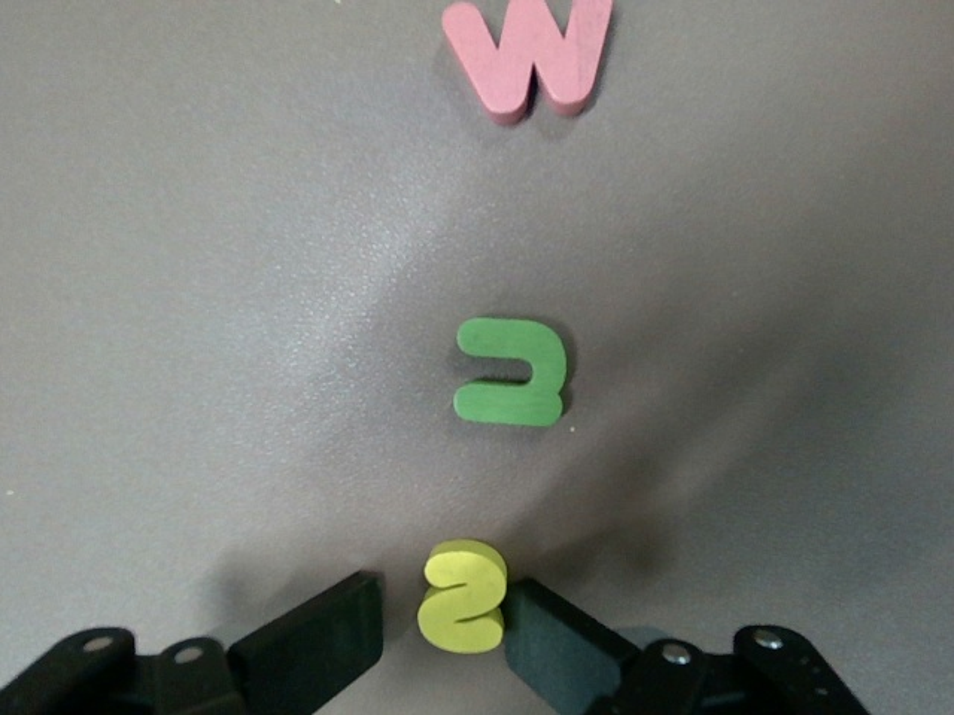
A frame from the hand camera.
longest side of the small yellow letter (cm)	2.7
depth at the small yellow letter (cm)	13.2
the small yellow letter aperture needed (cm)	1.8
